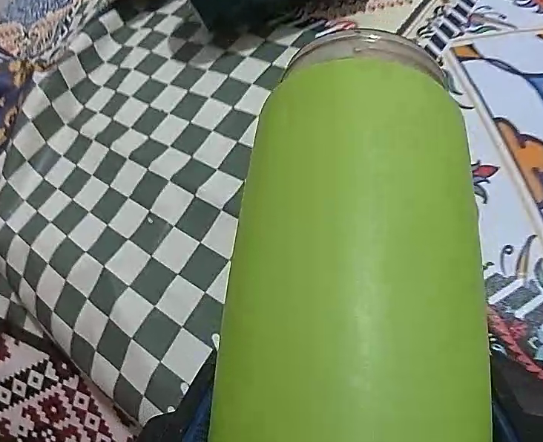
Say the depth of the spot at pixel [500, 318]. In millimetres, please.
133

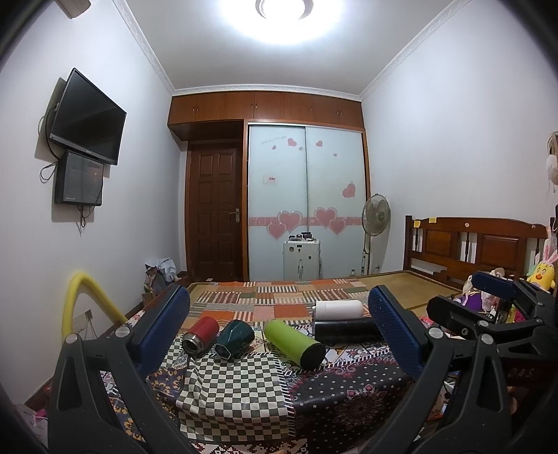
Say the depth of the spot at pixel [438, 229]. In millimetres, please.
1333

